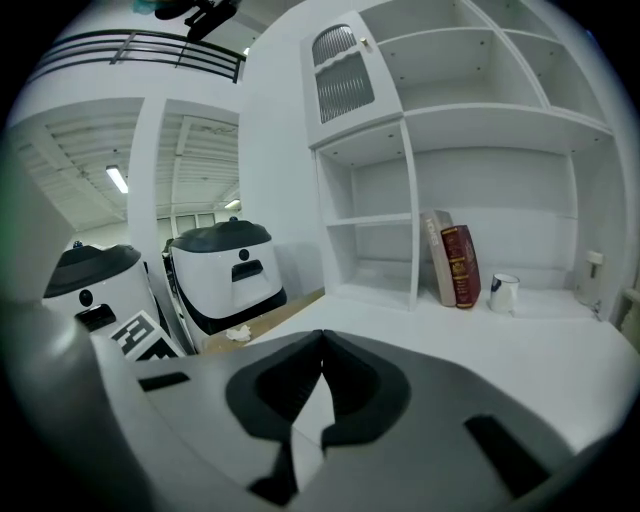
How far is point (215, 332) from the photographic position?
55.9 centimetres

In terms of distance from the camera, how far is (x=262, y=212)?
46.18 inches

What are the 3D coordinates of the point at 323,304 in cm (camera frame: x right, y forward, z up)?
(0.3, 48.2, -16.1)

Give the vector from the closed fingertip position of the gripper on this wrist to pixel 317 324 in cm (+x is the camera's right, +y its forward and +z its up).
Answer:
(-0.6, 27.1, -12.9)

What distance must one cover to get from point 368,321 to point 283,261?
2.836 feet

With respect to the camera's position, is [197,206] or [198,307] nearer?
[198,307]

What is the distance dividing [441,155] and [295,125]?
2.783 feet

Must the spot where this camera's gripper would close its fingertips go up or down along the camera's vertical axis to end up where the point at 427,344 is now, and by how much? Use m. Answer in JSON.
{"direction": "down", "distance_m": 0.133}

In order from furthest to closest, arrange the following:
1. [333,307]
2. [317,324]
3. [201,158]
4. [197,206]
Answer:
[197,206] → [201,158] → [333,307] → [317,324]

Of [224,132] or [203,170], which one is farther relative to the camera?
[203,170]

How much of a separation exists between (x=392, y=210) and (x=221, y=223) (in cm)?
76.2

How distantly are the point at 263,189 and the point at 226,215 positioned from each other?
5.418 metres

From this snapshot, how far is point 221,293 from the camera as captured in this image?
0.586 metres

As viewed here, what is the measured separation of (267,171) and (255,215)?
0.401 meters

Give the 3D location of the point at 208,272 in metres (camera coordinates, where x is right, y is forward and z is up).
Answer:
(-0.486, 0.553, -0.073)

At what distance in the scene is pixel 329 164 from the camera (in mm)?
491

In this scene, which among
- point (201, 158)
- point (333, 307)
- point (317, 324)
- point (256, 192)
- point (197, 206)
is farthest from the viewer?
point (197, 206)

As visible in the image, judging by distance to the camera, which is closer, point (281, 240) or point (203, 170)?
point (281, 240)

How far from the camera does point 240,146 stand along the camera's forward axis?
1.258 m

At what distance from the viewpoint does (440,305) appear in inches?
14.65

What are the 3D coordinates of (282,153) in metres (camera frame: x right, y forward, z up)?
(-0.273, 0.899, 0.697)

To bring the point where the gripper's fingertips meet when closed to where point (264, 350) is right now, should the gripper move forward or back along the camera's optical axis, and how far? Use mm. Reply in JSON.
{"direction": "back", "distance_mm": 32}

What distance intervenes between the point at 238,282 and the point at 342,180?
0.651 meters

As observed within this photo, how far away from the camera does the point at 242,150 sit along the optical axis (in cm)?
124.2

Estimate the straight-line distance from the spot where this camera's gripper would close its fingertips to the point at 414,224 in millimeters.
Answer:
347

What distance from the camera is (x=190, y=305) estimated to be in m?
0.553

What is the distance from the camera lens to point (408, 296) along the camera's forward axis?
44.3 centimetres
